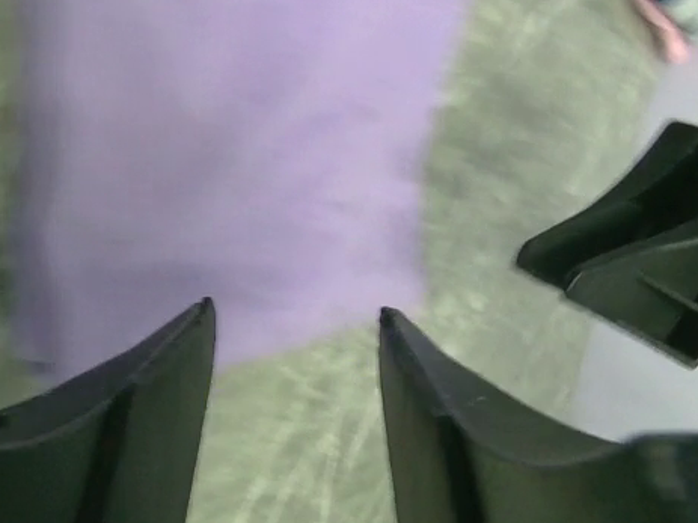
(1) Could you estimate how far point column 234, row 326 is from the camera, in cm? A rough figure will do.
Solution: 28 cm
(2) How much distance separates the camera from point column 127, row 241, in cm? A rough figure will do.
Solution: 22 cm
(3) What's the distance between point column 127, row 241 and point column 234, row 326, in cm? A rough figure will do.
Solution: 7 cm
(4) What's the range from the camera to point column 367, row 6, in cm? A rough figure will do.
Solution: 30 cm
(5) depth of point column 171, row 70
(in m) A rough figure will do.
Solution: 0.22 m
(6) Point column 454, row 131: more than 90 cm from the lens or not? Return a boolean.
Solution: false
